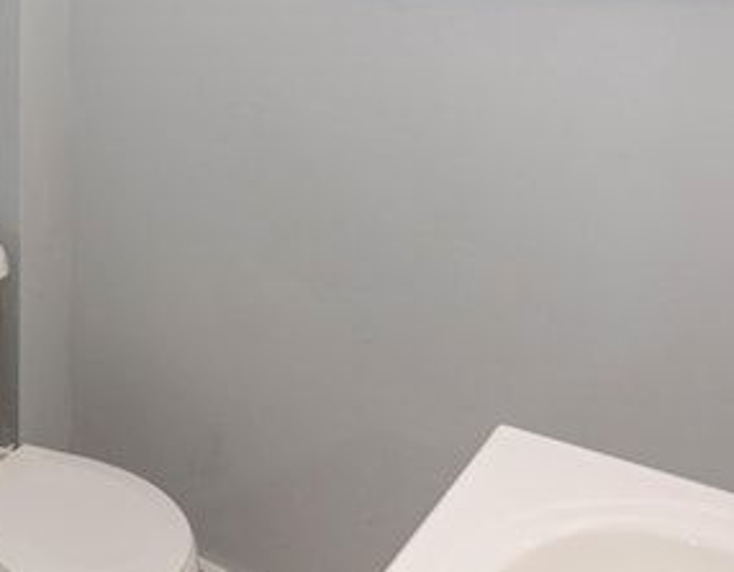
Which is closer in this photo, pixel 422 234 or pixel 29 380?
pixel 422 234

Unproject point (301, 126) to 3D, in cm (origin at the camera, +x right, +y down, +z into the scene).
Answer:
(-11, -25, 150)

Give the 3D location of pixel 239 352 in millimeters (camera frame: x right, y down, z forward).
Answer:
(-234, 123, 1638)

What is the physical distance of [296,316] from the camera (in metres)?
1.57

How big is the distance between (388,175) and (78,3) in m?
0.72

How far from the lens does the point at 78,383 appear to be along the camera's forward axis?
6.06 feet

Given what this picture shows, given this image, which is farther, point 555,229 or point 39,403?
point 39,403

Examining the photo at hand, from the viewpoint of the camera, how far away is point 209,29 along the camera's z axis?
1.56 metres

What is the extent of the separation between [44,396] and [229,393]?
1.40 ft

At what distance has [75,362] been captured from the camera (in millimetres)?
1842

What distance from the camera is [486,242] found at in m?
1.39

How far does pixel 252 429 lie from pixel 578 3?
0.87 meters

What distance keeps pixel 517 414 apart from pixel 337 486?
1.20ft

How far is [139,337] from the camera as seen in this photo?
1.75 meters

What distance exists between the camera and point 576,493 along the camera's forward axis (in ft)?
2.94

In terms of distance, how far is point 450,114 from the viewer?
1.38 metres

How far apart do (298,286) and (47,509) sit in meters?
0.56

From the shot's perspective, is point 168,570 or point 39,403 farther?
point 39,403

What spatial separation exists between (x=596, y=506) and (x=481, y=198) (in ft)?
1.99

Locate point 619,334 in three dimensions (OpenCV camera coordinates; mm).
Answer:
(342, 74, 1321)

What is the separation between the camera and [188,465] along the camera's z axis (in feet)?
5.74
